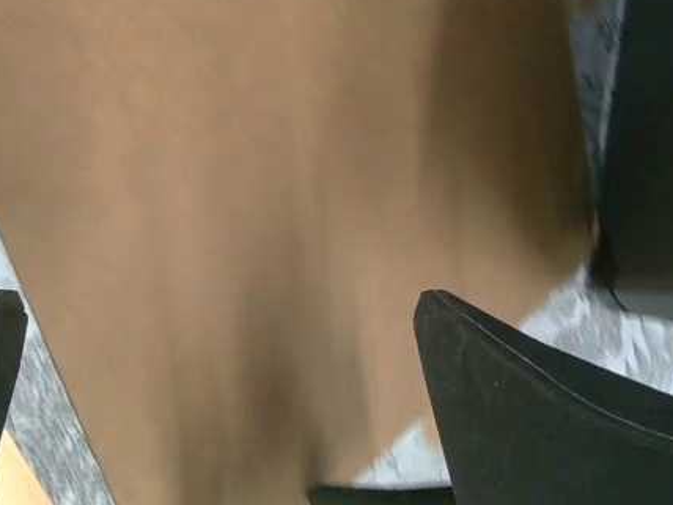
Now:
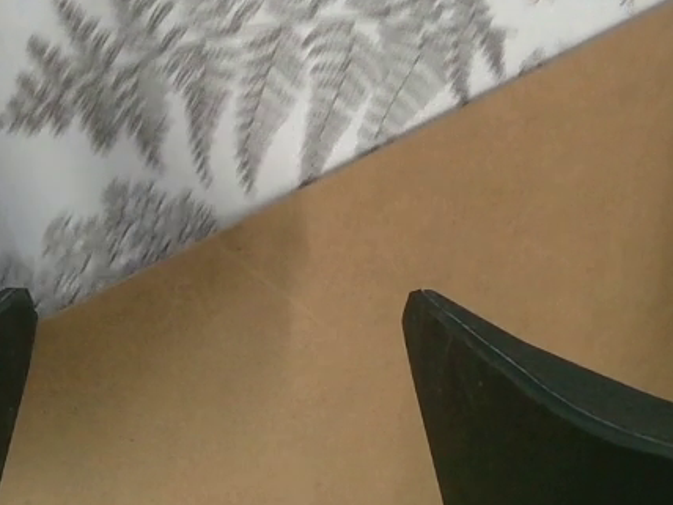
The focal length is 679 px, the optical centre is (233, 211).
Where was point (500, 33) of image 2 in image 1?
out of view
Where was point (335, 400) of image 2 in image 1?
out of view
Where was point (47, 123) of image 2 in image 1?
out of view
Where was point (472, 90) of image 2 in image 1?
out of view
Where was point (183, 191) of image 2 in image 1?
out of view
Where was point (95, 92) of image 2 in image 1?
out of view
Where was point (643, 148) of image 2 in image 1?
out of view
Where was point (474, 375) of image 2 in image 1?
on the gripper
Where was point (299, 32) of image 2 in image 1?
out of view
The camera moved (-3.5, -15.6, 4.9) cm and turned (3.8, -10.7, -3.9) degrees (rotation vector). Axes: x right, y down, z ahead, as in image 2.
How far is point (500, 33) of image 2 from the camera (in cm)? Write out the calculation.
Match in image 1: out of view, so can't triangulate
Estimated depth ≈ 21.6 cm
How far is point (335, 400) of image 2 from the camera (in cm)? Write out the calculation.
Match in image 1: out of view, so can't triangulate
Estimated depth ≈ 19.2 cm
